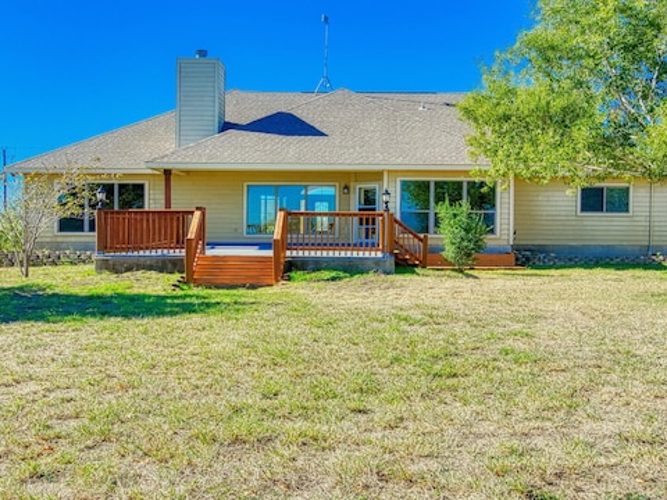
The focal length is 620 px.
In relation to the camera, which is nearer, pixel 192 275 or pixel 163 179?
pixel 192 275

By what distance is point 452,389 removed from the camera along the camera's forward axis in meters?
4.63

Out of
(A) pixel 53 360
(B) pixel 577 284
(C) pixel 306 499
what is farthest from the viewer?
(B) pixel 577 284

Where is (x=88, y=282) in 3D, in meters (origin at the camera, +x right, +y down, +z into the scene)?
(-4.79, 0.64, 12.37)

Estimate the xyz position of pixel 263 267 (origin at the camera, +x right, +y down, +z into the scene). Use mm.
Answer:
(-1446, 359, 12911)

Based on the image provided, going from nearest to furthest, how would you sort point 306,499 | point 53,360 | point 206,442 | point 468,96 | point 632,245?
point 306,499 < point 206,442 < point 53,360 < point 468,96 < point 632,245

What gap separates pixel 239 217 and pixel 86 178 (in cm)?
446

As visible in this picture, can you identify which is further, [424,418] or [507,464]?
[424,418]

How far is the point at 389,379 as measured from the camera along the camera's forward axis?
16.1 ft

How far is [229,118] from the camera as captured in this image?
68.5 feet

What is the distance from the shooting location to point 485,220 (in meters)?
17.4

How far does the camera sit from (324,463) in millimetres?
3279

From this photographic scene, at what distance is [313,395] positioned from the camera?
452 cm

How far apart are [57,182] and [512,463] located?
15.8 metres

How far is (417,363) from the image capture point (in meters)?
5.45

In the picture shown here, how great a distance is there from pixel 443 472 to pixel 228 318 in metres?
5.19

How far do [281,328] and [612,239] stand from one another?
14.1 meters

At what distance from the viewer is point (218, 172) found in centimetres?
1889

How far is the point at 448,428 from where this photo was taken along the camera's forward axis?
3783mm

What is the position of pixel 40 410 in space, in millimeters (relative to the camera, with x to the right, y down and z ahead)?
(-1941, 1067, 4218)

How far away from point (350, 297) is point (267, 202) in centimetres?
931

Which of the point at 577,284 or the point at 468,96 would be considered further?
the point at 468,96

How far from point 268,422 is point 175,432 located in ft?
1.84
